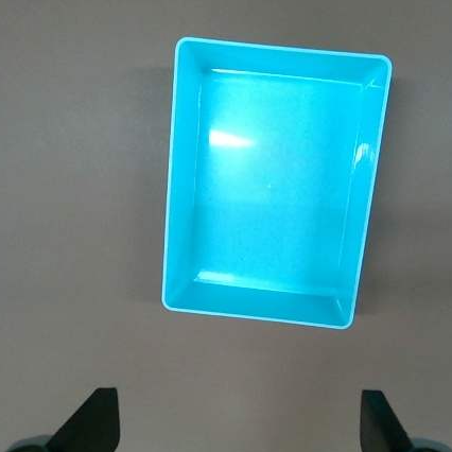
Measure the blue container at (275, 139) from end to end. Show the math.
Actual size ≈ 32.2 cm
Edges: (260, 318), (284, 48)
Apparent size = √((284 - 260)² + (318 - 48)²) = 271 px
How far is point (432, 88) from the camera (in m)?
0.55
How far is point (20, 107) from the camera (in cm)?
56.9
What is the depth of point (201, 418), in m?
0.67
